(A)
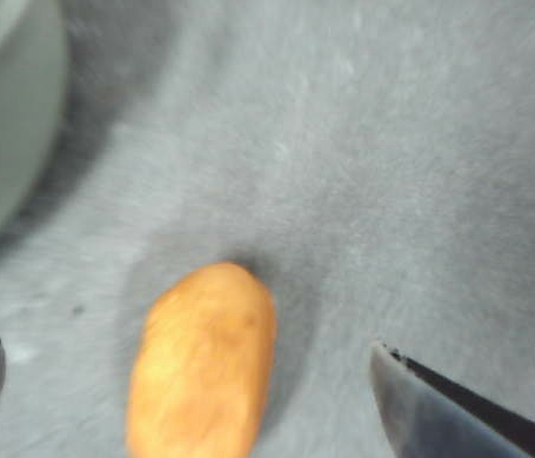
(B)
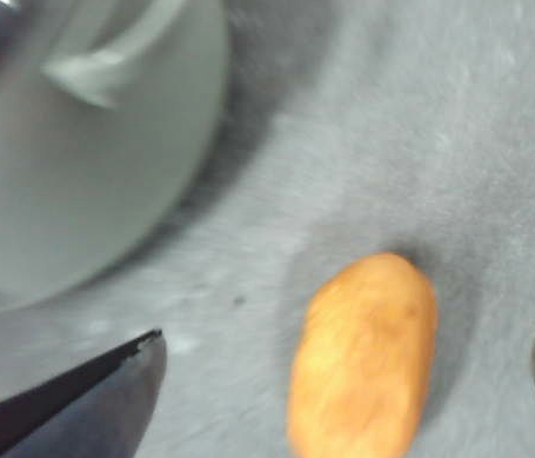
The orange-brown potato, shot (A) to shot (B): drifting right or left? Right
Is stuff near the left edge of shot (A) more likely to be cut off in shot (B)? No
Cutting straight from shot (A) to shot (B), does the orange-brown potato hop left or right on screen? Right
